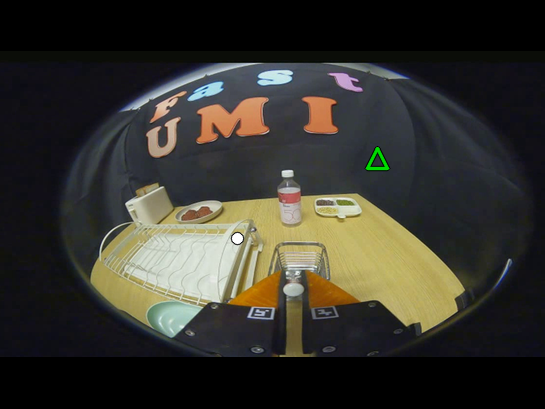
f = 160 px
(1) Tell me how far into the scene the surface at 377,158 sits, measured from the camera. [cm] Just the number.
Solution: 58.9
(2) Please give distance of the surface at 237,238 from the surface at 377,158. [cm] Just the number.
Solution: 69.4
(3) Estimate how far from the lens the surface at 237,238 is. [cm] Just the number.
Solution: 40.5
